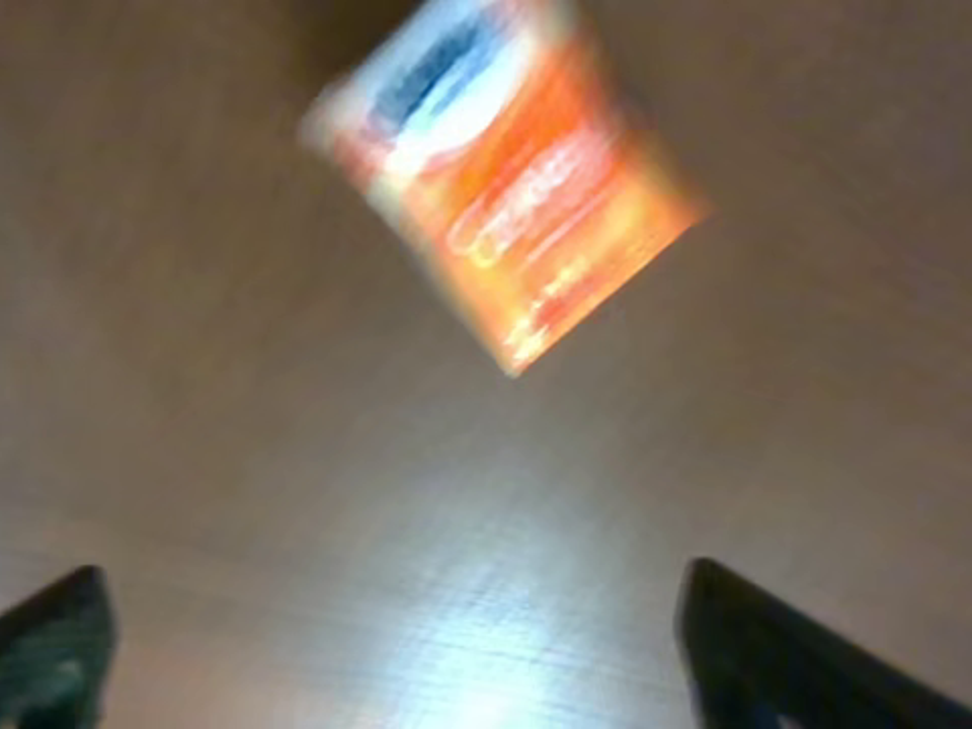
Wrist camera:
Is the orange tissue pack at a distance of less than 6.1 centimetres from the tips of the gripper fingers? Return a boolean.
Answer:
false
